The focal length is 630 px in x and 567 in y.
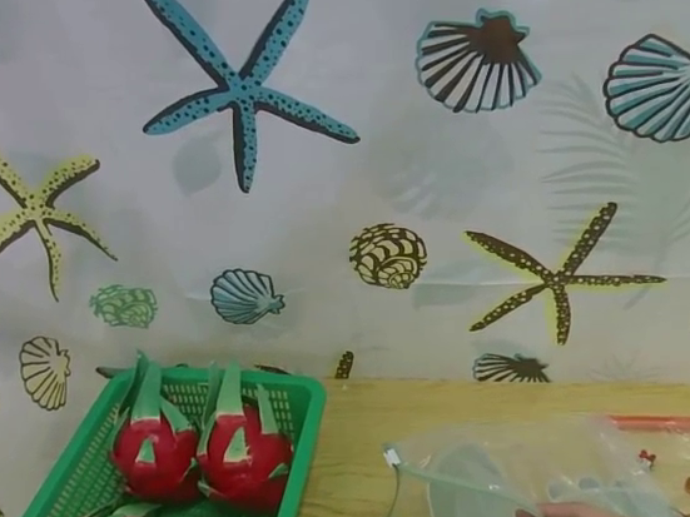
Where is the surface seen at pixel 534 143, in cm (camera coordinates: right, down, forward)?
(16.3, -11.0, 55.5)

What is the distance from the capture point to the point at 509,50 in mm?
504

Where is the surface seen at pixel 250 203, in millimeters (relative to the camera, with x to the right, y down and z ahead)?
(-94, -61, 629)

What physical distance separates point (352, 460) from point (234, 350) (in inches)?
8.45

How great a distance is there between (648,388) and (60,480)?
2.199ft

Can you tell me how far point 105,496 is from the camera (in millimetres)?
664

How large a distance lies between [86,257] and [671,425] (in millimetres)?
691

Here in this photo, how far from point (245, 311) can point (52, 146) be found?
0.914ft

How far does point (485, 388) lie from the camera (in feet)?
2.580

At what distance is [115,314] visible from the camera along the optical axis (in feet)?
2.566

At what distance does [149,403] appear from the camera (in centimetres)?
66.9

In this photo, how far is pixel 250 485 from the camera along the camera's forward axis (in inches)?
24.11

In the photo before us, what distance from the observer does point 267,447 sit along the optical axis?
0.630 metres

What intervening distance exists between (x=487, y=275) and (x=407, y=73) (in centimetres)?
25.7

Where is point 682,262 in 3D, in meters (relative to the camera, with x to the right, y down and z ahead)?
(0.332, 0.005, 0.630)

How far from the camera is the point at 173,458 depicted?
647 mm

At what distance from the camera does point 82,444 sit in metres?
0.647
